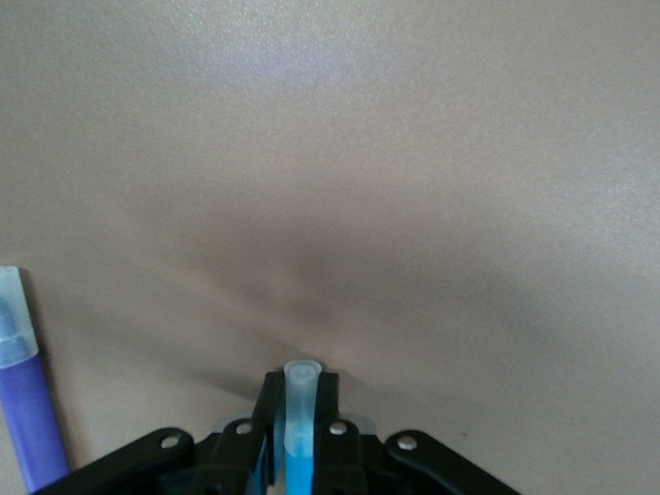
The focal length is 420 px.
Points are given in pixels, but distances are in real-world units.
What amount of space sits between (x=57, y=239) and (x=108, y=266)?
0.021 metres

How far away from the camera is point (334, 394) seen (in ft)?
0.458

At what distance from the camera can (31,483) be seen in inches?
6.62

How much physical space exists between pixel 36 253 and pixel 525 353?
7.48 inches

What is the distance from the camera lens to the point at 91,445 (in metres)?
0.178

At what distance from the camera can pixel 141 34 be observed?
133mm

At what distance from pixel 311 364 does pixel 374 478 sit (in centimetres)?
6.0

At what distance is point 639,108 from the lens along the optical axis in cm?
13.5

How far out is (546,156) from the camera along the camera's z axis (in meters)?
0.140

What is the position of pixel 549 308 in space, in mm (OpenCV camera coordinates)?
(82, 23, 155)

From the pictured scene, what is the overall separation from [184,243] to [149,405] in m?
0.073

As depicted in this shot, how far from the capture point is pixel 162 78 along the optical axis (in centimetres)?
13.6

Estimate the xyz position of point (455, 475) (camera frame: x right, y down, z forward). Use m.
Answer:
(0.030, 0.054, 0.097)

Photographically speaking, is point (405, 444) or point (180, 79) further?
point (180, 79)

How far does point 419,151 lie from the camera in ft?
0.461

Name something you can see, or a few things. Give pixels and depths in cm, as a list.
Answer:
- blue marker [300,414]: 15.5 cm

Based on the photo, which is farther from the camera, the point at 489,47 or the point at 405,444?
the point at 489,47

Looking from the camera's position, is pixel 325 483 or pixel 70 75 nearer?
pixel 325 483
